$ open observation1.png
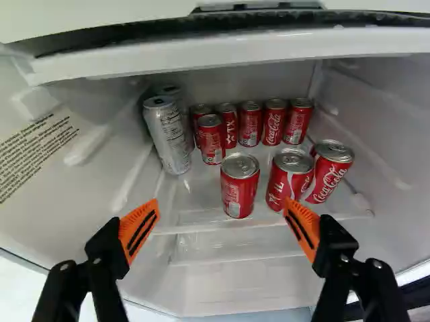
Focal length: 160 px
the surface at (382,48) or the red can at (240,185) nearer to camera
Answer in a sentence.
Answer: Weighing the surface at (382,48) against the red can at (240,185) for camera distance, the nearer is the surface at (382,48).
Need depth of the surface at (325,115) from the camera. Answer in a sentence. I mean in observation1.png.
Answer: From where the picture was taken, the surface at (325,115) is about 35.8 cm away.
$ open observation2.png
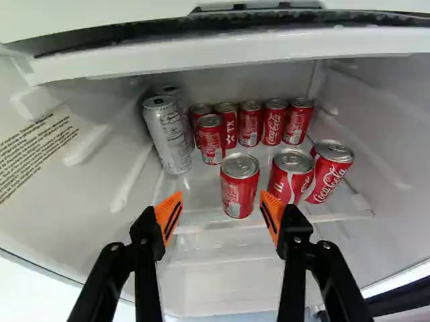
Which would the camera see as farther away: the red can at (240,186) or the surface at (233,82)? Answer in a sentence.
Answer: From the camera's viewpoint, the farther of the red can at (240,186) and the surface at (233,82) is the surface at (233,82).
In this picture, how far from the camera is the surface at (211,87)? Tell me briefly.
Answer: The surface at (211,87) is at a depth of 37.1 cm.
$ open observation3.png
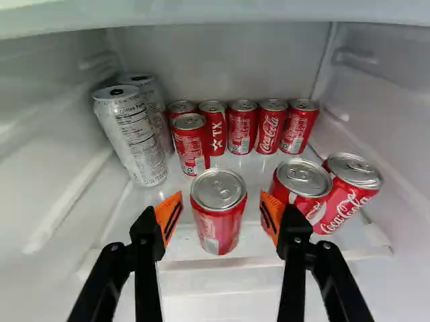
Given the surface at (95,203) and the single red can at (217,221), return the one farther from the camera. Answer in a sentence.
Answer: Between the surface at (95,203) and the single red can at (217,221), the greater distance from the camera belongs to the surface at (95,203).
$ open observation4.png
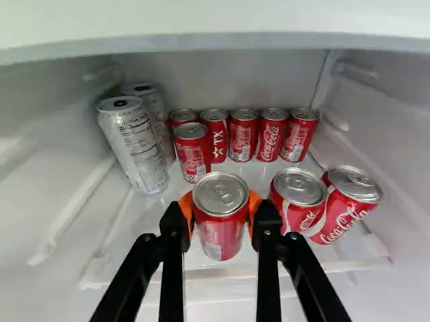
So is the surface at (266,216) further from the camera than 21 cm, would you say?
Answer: no
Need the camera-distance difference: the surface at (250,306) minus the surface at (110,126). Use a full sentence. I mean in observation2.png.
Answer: The depth of the surface at (250,306) minus the depth of the surface at (110,126) comes out to 26.3 cm.
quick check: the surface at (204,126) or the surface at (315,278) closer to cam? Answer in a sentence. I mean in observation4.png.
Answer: The nearer to the camera, of the surface at (204,126) and the surface at (315,278), is the surface at (315,278).
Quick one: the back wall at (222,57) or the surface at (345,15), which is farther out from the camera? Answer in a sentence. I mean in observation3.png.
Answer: Of the surface at (345,15) and the back wall at (222,57), the more distant from the viewpoint is the back wall at (222,57).
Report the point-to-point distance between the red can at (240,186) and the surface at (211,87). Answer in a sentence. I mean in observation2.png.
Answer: A string stretched from the red can at (240,186) to the surface at (211,87) would measure 26.7 cm.
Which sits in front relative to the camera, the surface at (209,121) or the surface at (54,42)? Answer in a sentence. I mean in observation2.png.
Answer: Between the surface at (209,121) and the surface at (54,42), the lens is nearest to the surface at (54,42).
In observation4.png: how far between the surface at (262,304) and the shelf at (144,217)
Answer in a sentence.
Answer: Going straight from the surface at (262,304) to the shelf at (144,217) covers 24.6 cm.
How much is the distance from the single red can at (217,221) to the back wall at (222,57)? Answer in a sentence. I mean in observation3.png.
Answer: Measured point to point, the single red can at (217,221) and the back wall at (222,57) are 27.9 cm apart.
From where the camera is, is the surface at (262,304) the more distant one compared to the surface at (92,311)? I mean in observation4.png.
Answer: no
